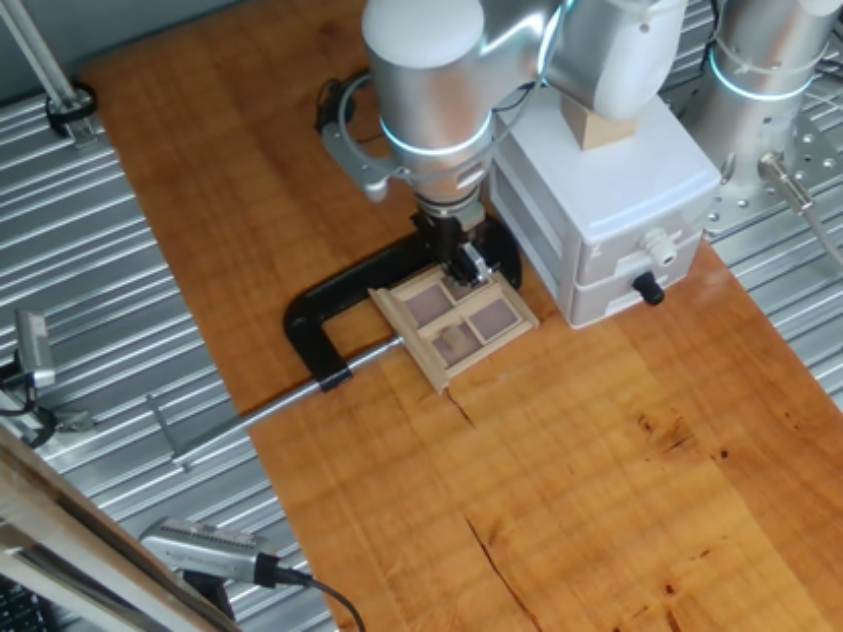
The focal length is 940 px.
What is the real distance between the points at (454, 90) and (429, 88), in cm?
2.2
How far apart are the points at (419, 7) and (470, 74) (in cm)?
7.9
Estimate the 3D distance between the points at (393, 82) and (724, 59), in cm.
47.8
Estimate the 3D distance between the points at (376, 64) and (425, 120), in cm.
6.4
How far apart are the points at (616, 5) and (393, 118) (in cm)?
21.0
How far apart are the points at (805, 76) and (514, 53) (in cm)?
44.5
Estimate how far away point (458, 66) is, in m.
0.74
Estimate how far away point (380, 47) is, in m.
0.72
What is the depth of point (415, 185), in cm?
87.9
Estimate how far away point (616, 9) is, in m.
0.73
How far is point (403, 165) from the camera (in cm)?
86.0
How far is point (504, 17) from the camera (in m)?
0.75
